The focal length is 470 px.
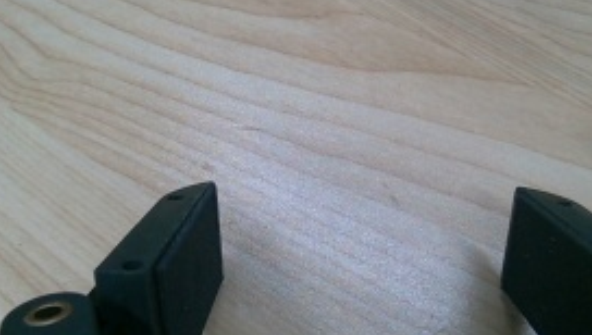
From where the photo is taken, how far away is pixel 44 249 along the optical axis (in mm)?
110

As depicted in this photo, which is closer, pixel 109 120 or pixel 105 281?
pixel 105 281

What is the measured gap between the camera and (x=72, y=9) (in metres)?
0.15

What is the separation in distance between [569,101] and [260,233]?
0.09m

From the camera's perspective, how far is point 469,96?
131mm

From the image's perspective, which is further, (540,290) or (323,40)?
(323,40)

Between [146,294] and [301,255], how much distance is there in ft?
0.16

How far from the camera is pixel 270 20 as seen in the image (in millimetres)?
150

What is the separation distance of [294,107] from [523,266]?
0.236ft

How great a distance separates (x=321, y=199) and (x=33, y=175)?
0.07m

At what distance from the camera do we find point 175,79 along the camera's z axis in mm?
138

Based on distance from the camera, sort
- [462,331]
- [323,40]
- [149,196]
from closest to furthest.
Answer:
[462,331] → [149,196] → [323,40]

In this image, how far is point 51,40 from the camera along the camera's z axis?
0.15 m

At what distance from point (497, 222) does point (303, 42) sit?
7.6cm

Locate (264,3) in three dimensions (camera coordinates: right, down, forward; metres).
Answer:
(-0.010, -0.052, 0.155)

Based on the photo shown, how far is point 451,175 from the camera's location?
0.386ft

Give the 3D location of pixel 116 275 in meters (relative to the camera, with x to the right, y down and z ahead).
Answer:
(-0.024, 0.014, 0.063)

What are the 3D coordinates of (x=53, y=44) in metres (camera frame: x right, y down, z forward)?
(-0.071, -0.036, 0.147)

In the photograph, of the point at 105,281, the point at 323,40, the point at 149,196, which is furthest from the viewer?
the point at 323,40

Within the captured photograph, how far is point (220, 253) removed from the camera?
10.4 centimetres

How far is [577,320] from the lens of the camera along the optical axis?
2.71 inches

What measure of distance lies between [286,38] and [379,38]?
0.03 meters

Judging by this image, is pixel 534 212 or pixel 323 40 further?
pixel 323 40
